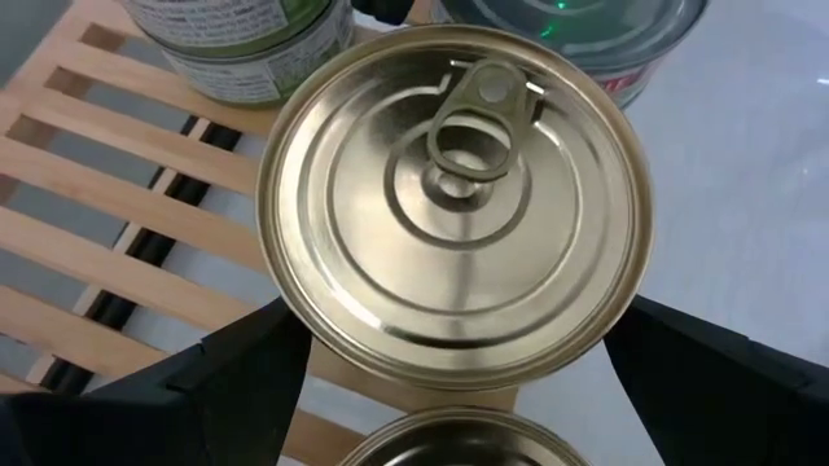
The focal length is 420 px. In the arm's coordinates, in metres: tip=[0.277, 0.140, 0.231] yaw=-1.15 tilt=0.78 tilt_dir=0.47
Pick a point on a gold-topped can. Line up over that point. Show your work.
Gold-topped can: at (454, 199)
Where the gripper would land: (457, 309)
Error right in the picture ≈ -0.001 m
Error up in the picture ≈ 0.020 m
Picture right, in the arm's axes = (cos(yaw), sin(yaw)) = (cos(-1.15), sin(-1.15)) = (0.408, -0.913)
Picture up, in the arm's axes = (-sin(yaw), cos(yaw)) = (0.913, 0.408)
Move = error right · picture right + error up · picture up = -0.001 · (0.408, -0.913) + 0.020 · (0.913, 0.408) = (0.018, 0.009) m
New position = tip + move = (0.277, 0.140) + (0.018, 0.009) = (0.295, 0.149) m
Length of the move = √(0.018² + 0.009²) = 0.02012 m
Lined up already (within 0.02 m)? 0.02012 ≥ 0.02, so no
